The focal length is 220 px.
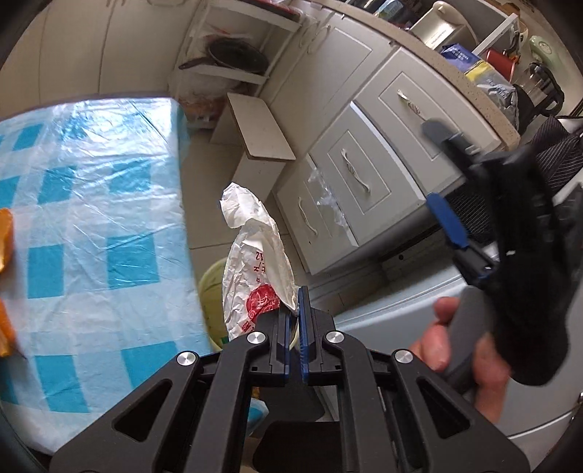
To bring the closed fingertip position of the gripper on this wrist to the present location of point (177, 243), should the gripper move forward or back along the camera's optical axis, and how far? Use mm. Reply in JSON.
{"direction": "forward", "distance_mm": 88}

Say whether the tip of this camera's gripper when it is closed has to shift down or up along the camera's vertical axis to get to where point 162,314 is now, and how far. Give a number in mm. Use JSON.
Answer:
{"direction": "down", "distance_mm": 38}

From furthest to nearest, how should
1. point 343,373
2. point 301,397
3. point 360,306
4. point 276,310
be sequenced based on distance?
1. point 360,306
2. point 301,397
3. point 276,310
4. point 343,373

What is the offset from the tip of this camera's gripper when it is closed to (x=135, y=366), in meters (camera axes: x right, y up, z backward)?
(-0.137, -0.080, -0.008)

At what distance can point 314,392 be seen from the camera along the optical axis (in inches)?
23.64

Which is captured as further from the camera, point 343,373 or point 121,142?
point 121,142

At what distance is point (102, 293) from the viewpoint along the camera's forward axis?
0.15 meters

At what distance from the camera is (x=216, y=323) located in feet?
1.60

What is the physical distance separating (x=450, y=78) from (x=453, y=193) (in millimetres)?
263

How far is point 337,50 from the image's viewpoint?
1.648 ft

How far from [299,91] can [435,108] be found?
1.600 feet

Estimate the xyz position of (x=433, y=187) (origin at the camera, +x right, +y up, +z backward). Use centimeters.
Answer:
(29.8, 10.1, -39.1)

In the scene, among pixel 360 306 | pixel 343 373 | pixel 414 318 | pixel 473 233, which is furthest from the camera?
pixel 360 306

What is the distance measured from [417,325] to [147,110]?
587 mm

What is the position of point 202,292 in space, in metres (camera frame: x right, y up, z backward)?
(-0.162, -0.103, -0.385)

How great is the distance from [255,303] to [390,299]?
1.667 feet

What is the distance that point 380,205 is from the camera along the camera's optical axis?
0.50 m

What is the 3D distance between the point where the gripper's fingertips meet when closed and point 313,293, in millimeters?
715

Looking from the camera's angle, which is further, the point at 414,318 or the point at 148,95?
the point at 148,95

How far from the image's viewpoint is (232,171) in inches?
35.16

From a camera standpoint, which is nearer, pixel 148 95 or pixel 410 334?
pixel 410 334

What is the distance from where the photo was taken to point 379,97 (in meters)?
0.44

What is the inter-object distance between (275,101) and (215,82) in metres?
0.27

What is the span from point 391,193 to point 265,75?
2.406 feet

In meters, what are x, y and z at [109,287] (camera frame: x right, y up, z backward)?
(-0.173, -0.049, -0.160)

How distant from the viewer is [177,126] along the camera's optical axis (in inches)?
11.98

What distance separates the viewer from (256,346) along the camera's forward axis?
2.93 inches
